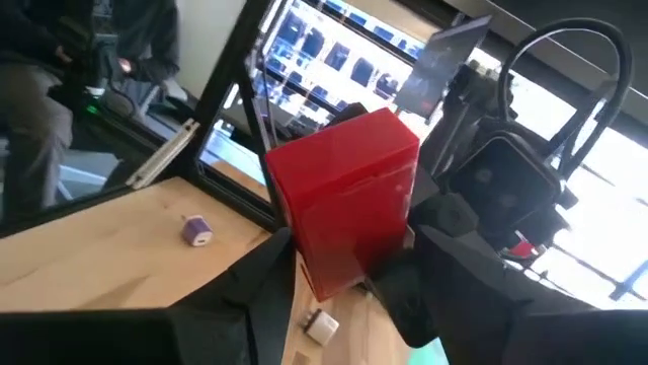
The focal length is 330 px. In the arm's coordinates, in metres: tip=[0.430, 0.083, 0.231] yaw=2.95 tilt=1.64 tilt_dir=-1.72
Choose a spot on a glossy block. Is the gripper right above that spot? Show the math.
Glossy block: at (348, 203)
Going straight down, the gripper lands at: (333, 282)
Gap right in the image ≈ -0.015 m, after correcting for the viewing angle (in raw pixels, the point is right of the landing spot)
Gap up in the image ≈ -0.022 m, after correcting for the viewing angle (in raw pixels, the point is above the landing spot)
Image right, in the arm's axes = (cos(yaw), sin(yaw)) = (cos(2.95), sin(2.95)) = (-0.982, 0.190)
Image up, in the arm's axes = (-sin(yaw), cos(yaw)) = (-0.190, -0.982)
Move = gap right × image right + gap up × image up = -0.015 × (-0.982, 0.190) + (-0.022) × (-0.190, -0.982) = (0.019, 0.019) m
New position = tip + move = (0.430, 0.083) + (0.019, 0.019) = (0.449, 0.102) m
Length of the move = √(0.019² + 0.019²) = 0.027 m
Lined up (within 0.02 m)? 0.027 ≥ 0.02, so no
